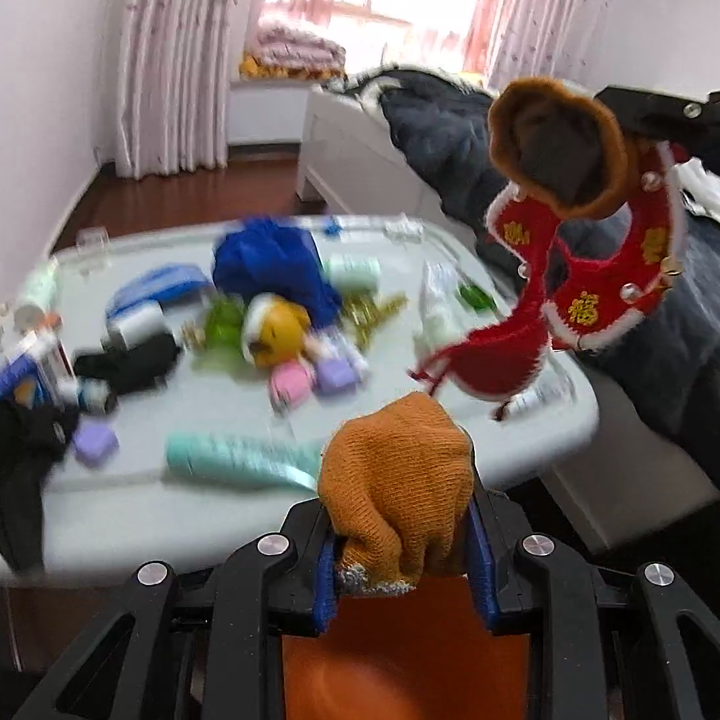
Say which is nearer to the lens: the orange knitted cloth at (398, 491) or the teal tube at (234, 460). The orange knitted cloth.
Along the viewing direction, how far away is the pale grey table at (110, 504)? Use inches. 8.5in.
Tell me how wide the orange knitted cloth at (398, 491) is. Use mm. 37mm.
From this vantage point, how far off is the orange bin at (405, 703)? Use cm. 38.3cm.
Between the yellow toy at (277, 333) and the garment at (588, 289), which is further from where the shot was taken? The yellow toy.
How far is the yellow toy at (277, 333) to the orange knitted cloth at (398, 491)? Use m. 0.256m.
